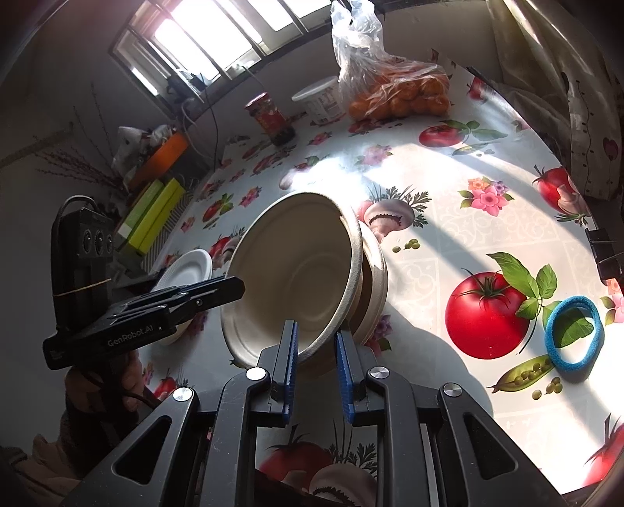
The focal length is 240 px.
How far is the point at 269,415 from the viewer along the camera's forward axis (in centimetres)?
6.5

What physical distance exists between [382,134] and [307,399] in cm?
37.9

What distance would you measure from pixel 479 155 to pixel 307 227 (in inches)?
8.89

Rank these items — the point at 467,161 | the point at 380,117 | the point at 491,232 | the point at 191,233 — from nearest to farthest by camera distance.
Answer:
1. the point at 491,232
2. the point at 467,161
3. the point at 380,117
4. the point at 191,233

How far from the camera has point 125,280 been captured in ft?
2.625

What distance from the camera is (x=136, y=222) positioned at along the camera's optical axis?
0.594 m

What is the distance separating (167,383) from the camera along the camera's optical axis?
0.282 m

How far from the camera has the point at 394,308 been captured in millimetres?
183

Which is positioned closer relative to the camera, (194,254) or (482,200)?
(482,200)

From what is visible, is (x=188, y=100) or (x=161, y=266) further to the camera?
(x=188, y=100)

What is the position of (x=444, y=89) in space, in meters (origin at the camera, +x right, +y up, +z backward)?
(0.211, 0.281, -0.262)

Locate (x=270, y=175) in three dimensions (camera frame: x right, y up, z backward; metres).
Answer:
(-0.083, 0.181, -0.455)

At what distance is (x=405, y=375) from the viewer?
15.0 cm

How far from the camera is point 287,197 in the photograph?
0.600ft

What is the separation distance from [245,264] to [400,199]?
0.174 m

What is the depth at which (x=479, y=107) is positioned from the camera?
24.8cm

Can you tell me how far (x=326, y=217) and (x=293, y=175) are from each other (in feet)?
0.860

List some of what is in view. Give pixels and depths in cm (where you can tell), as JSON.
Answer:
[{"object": "blue hair tie", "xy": [573, 332]}, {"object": "beige bowl", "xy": [296, 273], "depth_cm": 20.6}]
